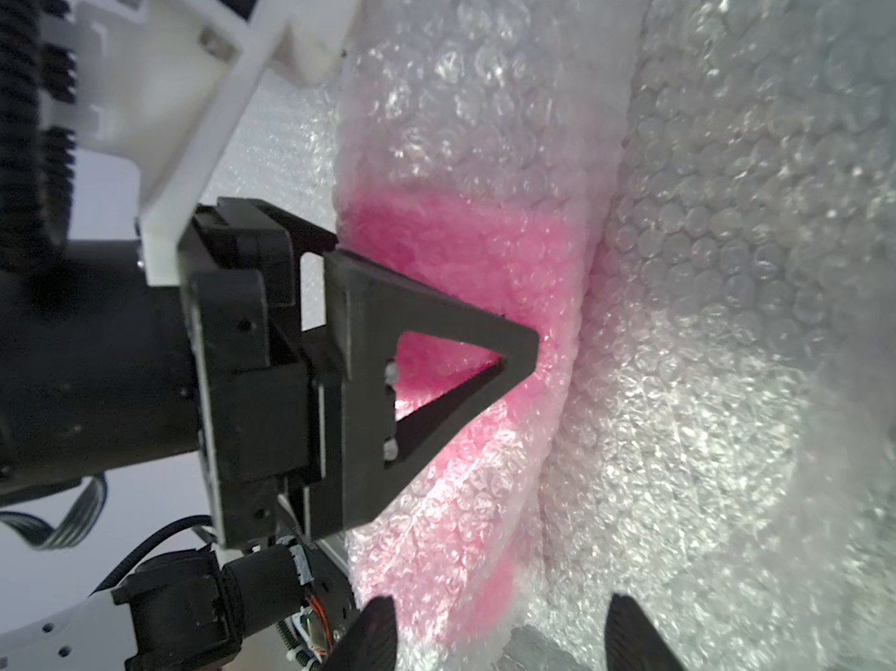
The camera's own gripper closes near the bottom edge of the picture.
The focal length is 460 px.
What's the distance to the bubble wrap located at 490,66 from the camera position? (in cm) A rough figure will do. The depth is 12 cm.
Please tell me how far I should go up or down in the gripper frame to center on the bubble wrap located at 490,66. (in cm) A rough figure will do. Target offset 10 cm up.
